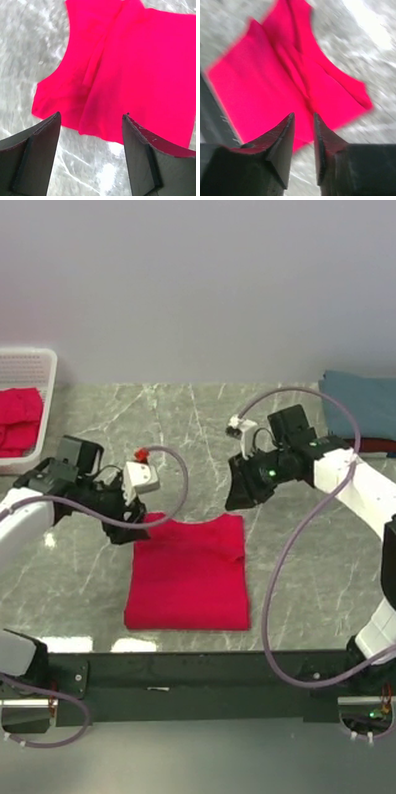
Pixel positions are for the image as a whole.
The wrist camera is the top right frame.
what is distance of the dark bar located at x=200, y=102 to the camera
430 mm
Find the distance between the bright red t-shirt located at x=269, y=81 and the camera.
303 mm
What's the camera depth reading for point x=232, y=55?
337 mm
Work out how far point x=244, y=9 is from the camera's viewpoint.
317 mm
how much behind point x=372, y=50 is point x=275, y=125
96 mm
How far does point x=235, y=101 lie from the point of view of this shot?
348 mm
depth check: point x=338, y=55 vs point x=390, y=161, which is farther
Point x=338, y=55
